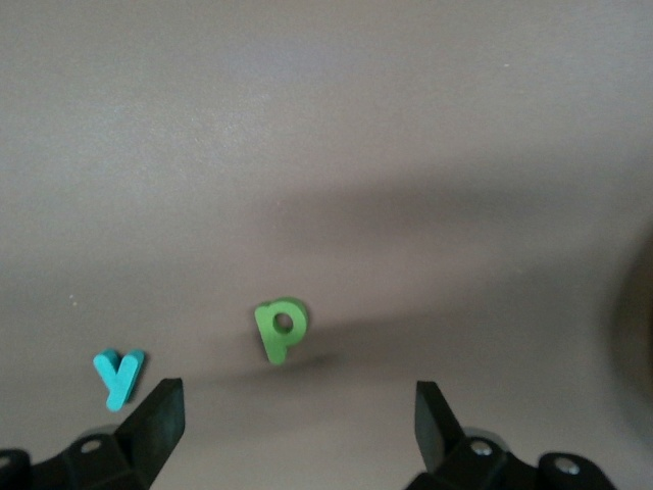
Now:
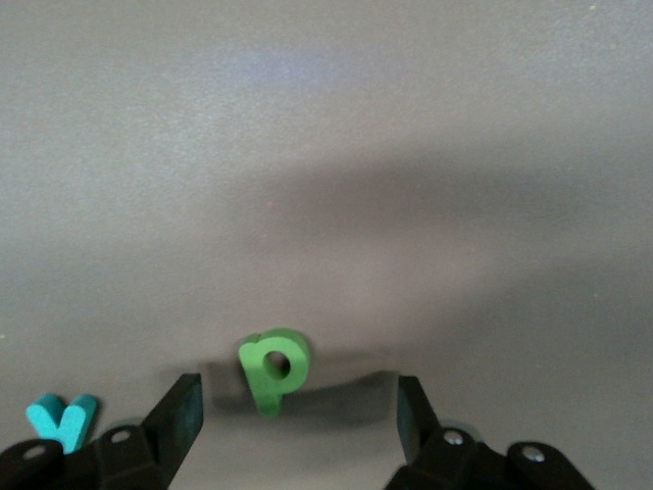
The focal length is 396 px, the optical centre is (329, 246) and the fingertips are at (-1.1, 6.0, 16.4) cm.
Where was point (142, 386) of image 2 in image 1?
[178, 342]
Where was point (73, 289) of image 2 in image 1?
[130, 268]
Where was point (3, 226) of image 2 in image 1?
[80, 219]
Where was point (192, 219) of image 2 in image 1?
[221, 215]
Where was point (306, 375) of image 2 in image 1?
[305, 332]
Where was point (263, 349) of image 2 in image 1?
[273, 311]
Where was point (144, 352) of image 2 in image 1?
[181, 315]
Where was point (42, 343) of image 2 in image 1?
[104, 309]
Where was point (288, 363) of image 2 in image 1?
[292, 322]
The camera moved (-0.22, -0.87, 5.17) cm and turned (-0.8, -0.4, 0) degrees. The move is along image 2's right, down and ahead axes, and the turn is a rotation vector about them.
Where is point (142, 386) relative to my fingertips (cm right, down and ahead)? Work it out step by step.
Same point in image 1: (178, 342)
Lens distortion: small
With the camera's turn undone = (178, 342) rotated by (0.8, 0.4, 0) degrees = (182, 336)
Shift in y = 336 - 386 = -50 px
Pixels from centre = 336 - 246 = 90 px
Depth = (focal length * move down - pixels from centre * move ahead) / shift = (396 * (-0.87) - 90 * 5.17) / (-50) = (-344.52 - 465.3) / (-50) = -809.82 / (-50) = 16.2 cm
Right of the camera = (x - centre x) * depth / focal length = (142 - 329) * 16.2 / 396 = -7.7 cm
Down from the camera = (y - centre y) * depth / focal length = (386 - 246) * 16.2 / 396 = 5.7 cm
From the fingertips = (right, down, depth) - fingertips = (-7.7, 5.7, 16.2) - (-1.1, 6.0, 16.4) = (-6.6, -0.3, -0.2) cm
Is that point where the fingertips would close? no
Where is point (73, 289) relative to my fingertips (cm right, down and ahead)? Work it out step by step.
Same point in image 1: (130, 268)
Lens distortion: small
With the camera's turn undone = (130, 268) rotated by (0.8, 0.4, 0) degrees = (134, 262)
Shift in x = 134 - 73 = 61 px
Pixels from centre = 134 - 329 = -195 px
Depth = (focal length * move right - pixels from centre * move ahead) / shift = (396 * (-0.22) - (-195) * 5.17) / 61 = (-87.12 - (-1008.15)) / 61 = 921.03 / 61 = 15.1 cm
Right of the camera = (x - centre x) * depth / focal length = (73 - 329) * 15.1 / 396 = -9.8 cm
Down from the camera = (y - centre y) * depth / focal length = (289 - 246) * 15.1 / 396 = 1.6 cm
From the fingertips = (right, down, depth) - fingertips = (-9.8, 1.6, 15.1) - (-1.1, 6.0, 16.4) = (-8.7, -4.4, -1.3) cm
Is that point where the fingertips would close? no
